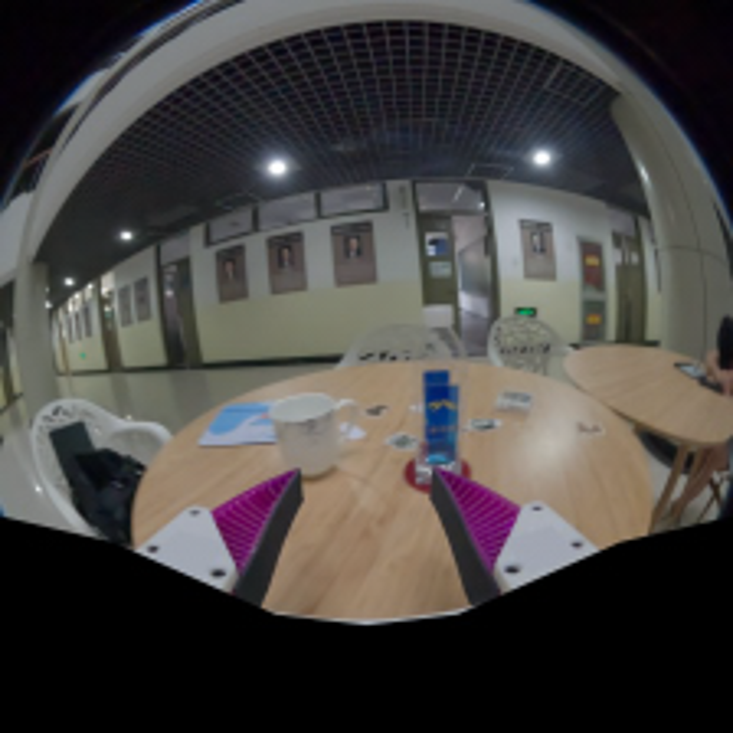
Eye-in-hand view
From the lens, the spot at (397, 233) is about 353.8cm away.
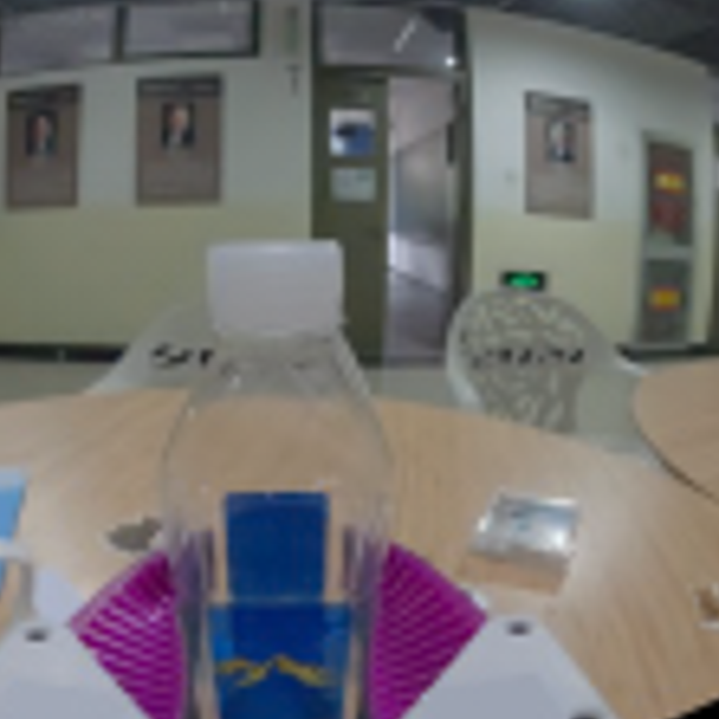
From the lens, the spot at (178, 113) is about 329.0cm away.
